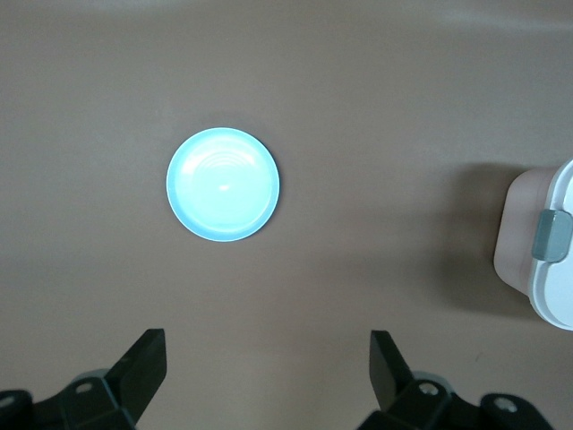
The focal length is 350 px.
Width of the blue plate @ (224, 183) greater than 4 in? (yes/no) yes
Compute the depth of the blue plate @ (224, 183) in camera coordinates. 57.5 cm, roughly.
